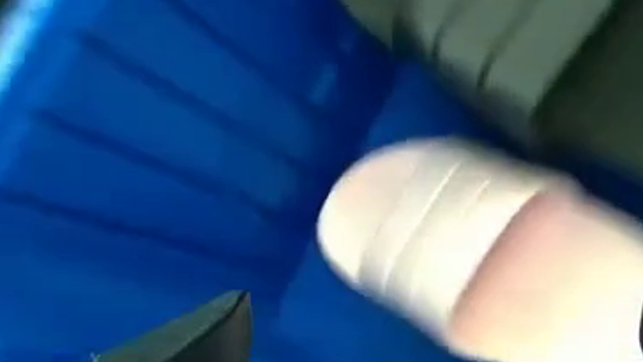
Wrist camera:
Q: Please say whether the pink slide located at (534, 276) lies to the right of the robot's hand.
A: yes
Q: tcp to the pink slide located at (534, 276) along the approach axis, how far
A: 0.144 m
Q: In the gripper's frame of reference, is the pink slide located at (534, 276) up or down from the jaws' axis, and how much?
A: down 0.061 m
